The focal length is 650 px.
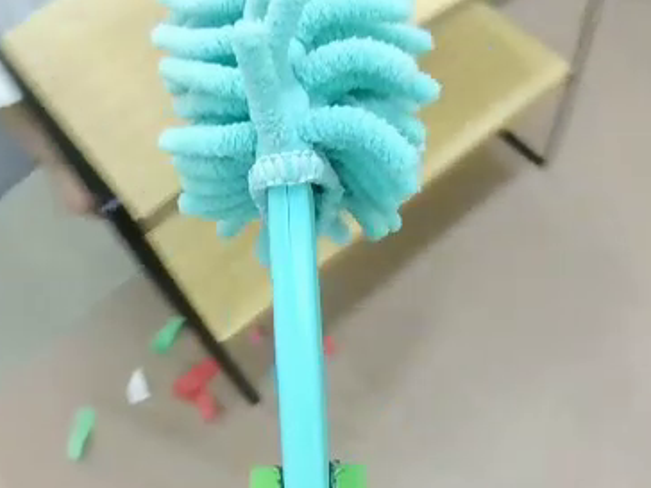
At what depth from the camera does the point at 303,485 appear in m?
0.121

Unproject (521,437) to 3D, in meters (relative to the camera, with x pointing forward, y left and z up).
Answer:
(0.566, -0.184, -0.174)

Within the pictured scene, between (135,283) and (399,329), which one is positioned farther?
(135,283)

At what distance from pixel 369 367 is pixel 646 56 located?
0.554 meters

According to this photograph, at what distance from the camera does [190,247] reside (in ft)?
1.651

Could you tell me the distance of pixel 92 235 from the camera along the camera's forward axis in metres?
1.768

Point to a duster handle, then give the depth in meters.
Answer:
(295, 347), 0.124 meters

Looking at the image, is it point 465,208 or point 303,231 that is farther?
point 465,208

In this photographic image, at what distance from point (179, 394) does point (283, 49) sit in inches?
21.36

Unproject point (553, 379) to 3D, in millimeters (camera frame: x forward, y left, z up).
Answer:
(588, -220, -125)

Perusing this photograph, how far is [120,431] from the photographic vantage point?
59.9 centimetres

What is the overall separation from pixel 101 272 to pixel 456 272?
4.267 feet

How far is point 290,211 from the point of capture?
12.7cm

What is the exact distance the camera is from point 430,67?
0.567 meters

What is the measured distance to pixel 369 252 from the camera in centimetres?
66.8

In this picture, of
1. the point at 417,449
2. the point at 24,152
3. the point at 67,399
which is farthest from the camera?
the point at 24,152

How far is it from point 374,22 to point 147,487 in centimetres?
55.1

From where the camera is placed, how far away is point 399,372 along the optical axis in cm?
60.6
